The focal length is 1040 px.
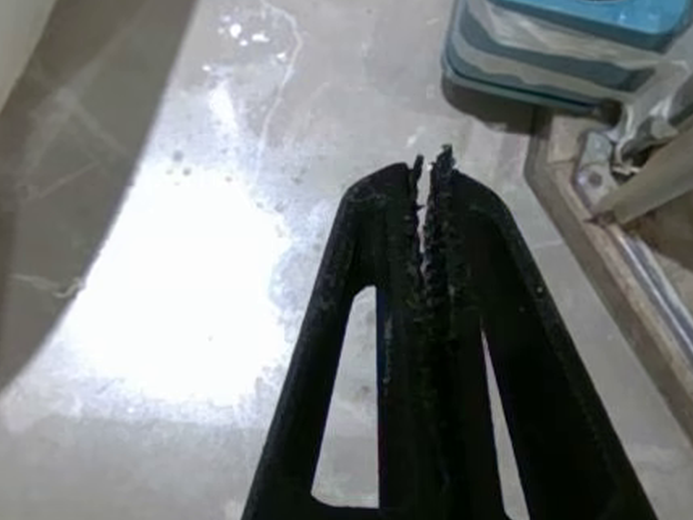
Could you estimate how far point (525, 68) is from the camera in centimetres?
56.5

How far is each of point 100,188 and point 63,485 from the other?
18.2 cm

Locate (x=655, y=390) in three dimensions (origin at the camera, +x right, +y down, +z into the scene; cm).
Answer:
(19.0, 8.1, 65.4)

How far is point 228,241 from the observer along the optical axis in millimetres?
646

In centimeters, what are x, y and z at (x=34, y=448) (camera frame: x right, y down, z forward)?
(-18.8, 11.3, 62.0)

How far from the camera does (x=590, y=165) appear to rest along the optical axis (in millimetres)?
609

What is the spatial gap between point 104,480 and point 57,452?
1.29 inches

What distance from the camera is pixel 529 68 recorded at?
56.4cm

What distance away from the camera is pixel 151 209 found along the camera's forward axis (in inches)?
25.33

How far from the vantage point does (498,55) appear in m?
0.559

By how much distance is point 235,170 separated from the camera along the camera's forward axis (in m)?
0.651

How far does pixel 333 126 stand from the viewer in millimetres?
663

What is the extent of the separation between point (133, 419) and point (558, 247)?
0.283 m

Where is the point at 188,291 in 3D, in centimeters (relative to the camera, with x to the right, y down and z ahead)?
(-9.9, 2.0, 63.9)

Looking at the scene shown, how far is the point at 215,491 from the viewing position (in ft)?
2.047

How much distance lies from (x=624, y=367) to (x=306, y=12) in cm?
30.1

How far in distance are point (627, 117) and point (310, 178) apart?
0.637 ft
